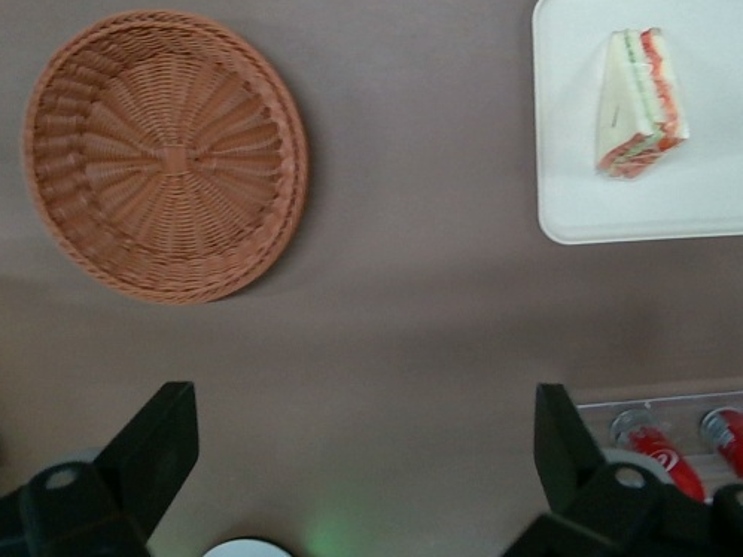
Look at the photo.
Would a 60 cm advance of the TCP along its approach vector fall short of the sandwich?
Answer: No.
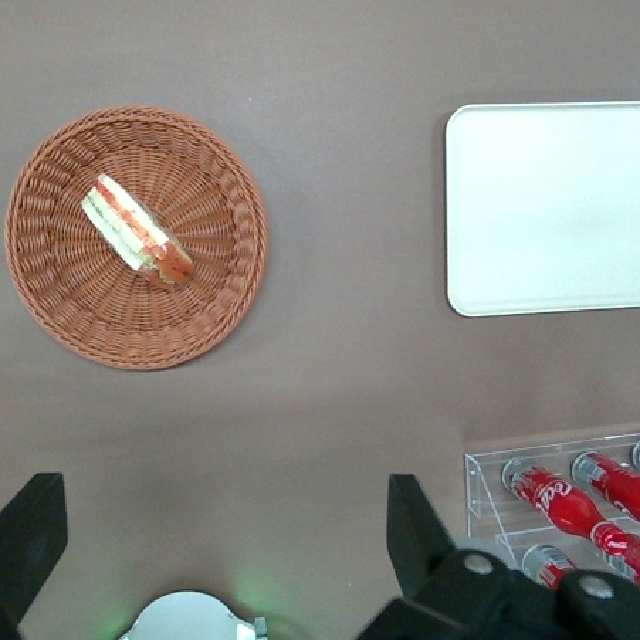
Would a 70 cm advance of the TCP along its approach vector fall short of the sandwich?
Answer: No.
